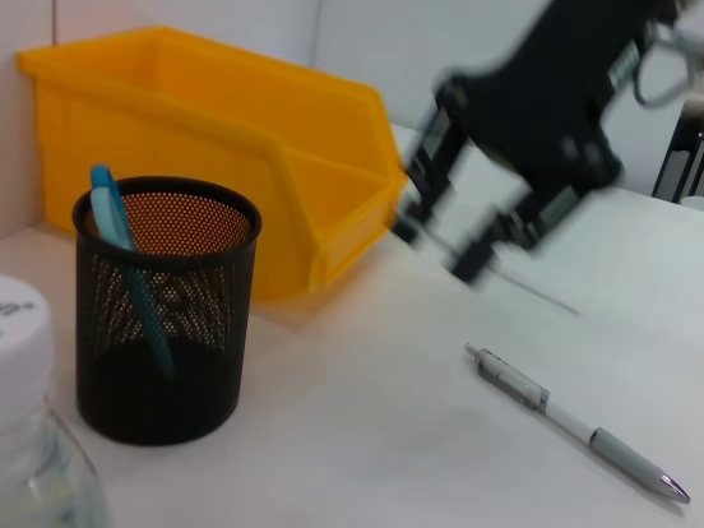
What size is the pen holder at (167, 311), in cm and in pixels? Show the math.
Actual size: about 12.7 cm
Edge pixels: (137, 443), (172, 178)
Size in pixels = sqrt((172 - 137)^2 + (443 - 178)^2) = 267 px
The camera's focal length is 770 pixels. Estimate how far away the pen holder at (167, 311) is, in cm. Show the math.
Distance from the camera = focal length * actual size / size in pixels = 770 * 12.7 / 267 = 36.6 cm
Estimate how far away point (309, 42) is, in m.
0.875
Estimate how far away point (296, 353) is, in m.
0.451
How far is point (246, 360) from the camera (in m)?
0.437
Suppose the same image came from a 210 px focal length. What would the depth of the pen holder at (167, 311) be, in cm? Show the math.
Distance from the camera = focal length * actual size / size in pixels = 210 * 12.7 / 267 = 10.0 cm
